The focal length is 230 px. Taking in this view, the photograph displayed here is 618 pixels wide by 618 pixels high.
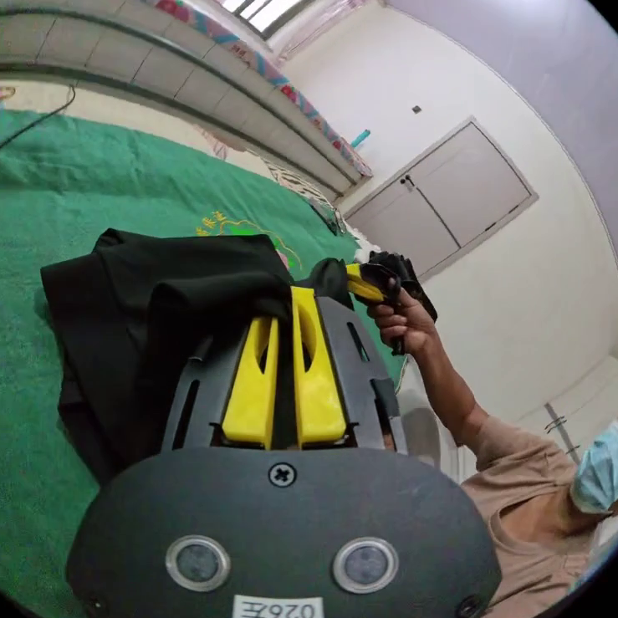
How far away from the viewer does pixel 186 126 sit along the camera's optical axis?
0.56 meters

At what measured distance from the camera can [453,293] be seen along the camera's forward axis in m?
2.55

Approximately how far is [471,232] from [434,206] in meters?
0.55

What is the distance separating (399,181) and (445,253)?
3.460ft

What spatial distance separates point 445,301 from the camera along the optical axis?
2.61 meters

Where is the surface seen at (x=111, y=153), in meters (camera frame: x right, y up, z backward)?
(-0.351, 0.277, -0.267)

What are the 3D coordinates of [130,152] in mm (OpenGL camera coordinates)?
(-338, 298, -304)

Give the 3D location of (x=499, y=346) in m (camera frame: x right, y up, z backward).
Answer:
(2.352, -0.488, -2.352)

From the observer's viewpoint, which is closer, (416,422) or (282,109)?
(416,422)

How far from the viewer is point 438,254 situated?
8.490 ft

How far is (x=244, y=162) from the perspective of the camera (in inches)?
28.97

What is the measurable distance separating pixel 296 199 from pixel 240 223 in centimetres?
44.5

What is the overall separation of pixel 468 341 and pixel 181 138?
3.23 m

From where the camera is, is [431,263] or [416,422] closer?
[416,422]

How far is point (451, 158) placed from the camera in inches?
87.84

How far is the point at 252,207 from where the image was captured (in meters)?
0.59

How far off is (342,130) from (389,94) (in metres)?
0.88

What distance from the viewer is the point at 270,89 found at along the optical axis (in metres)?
1.01

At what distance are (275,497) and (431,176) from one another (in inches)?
128.34

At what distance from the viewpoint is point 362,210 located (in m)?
2.85

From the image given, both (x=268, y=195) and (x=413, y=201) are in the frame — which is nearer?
(x=268, y=195)

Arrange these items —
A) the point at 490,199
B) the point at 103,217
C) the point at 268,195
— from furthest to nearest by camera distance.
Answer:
the point at 490,199 > the point at 268,195 > the point at 103,217

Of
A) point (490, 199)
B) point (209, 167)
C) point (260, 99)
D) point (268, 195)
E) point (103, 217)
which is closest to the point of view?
point (103, 217)
